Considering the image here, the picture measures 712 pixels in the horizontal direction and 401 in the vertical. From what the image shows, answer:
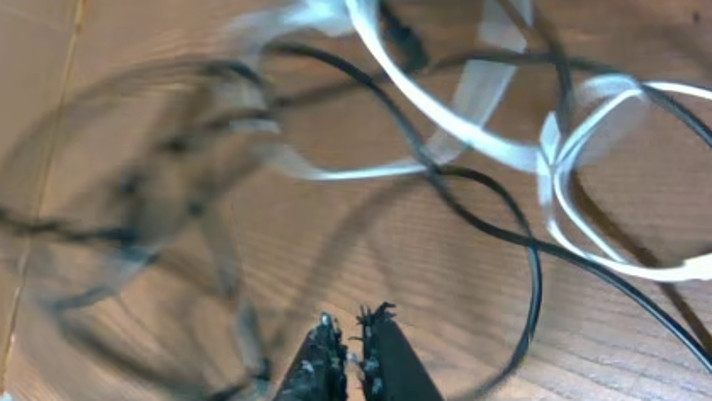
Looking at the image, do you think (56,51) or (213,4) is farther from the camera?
(56,51)

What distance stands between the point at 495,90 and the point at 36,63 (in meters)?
0.812

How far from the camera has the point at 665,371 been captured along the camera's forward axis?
0.785ft

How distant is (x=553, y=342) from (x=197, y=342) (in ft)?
1.064

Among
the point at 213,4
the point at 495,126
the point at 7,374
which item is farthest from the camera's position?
the point at 7,374

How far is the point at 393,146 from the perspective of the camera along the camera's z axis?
36.2cm

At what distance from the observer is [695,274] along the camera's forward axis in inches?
9.28

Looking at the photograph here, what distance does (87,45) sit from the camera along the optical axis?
0.834 m

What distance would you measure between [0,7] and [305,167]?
690 mm

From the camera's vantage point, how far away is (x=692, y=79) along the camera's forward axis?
24.5 centimetres

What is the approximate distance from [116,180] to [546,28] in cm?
55.2

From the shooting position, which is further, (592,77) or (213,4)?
(213,4)

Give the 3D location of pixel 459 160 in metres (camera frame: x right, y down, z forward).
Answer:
(0.060, -0.024, 0.324)

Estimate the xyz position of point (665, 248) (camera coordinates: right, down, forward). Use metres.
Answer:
(0.134, 0.021, 0.245)

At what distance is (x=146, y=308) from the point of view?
1.850 feet

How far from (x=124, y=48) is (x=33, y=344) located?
17.72 inches

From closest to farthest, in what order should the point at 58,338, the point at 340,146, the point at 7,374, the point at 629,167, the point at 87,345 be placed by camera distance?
the point at 629,167 → the point at 340,146 → the point at 87,345 → the point at 58,338 → the point at 7,374

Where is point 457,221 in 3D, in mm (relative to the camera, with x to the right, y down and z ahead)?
(58, 12, 319)

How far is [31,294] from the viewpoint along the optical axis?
0.826 metres

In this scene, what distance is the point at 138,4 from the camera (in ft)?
2.339

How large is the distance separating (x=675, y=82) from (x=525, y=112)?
0.072 metres

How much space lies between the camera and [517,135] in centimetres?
30.1

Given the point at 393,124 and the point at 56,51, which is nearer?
the point at 393,124
